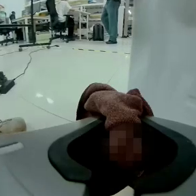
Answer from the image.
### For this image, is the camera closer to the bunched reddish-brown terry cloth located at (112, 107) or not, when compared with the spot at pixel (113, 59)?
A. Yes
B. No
A.

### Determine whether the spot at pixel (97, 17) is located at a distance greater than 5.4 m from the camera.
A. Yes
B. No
B.

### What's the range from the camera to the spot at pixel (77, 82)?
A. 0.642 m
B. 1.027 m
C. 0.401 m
A.

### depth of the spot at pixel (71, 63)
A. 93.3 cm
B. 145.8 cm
A.

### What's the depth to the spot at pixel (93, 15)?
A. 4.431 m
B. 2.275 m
B.

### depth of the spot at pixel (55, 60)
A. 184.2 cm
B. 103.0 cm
B.

